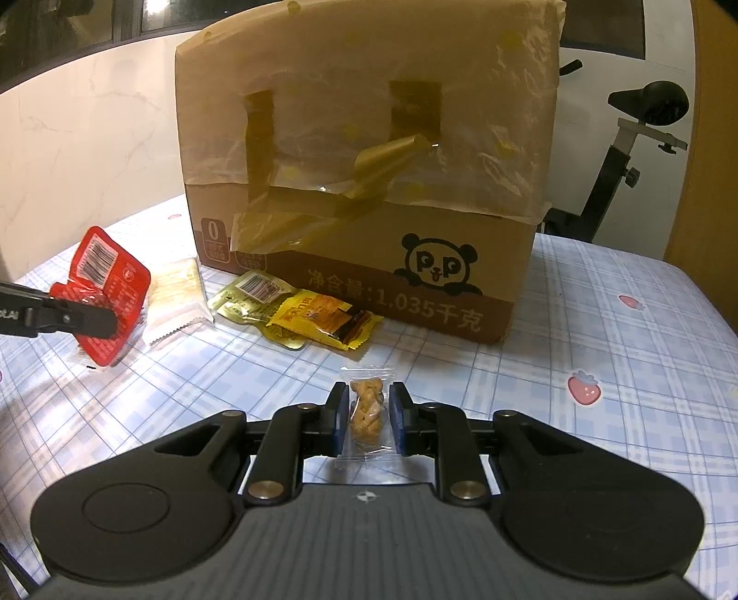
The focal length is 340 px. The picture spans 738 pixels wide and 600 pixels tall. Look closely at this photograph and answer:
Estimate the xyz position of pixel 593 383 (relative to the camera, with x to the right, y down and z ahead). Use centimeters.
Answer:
(14.8, 5.2, 18.5)

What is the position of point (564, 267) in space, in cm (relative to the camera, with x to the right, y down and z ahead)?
(21.5, -4.0, 32.9)

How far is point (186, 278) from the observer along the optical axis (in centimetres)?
25.4

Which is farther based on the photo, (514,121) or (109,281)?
(109,281)

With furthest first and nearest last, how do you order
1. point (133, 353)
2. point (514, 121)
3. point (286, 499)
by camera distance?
1. point (133, 353)
2. point (514, 121)
3. point (286, 499)

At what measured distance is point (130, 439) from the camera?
143mm

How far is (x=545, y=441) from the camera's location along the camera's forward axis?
7.2 cm

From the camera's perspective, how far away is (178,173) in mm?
1030

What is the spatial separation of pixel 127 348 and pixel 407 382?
0.658 ft

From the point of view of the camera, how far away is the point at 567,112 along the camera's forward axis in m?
0.97

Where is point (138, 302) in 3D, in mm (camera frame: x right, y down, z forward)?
(-162, -1, 202)

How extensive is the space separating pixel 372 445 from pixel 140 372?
0.16 metres

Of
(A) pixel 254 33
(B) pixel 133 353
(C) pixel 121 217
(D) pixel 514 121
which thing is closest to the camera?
(D) pixel 514 121

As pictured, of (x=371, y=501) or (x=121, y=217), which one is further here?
(x=121, y=217)

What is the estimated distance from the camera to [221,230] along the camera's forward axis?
0.28m

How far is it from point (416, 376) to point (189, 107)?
278 millimetres

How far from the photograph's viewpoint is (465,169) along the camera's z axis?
16.9 centimetres

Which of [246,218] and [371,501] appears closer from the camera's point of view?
[371,501]

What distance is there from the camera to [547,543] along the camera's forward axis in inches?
1.49

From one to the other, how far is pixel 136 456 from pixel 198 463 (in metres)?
0.01

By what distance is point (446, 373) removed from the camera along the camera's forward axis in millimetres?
200

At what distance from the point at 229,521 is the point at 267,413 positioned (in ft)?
0.43

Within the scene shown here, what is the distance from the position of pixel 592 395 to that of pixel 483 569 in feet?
0.62
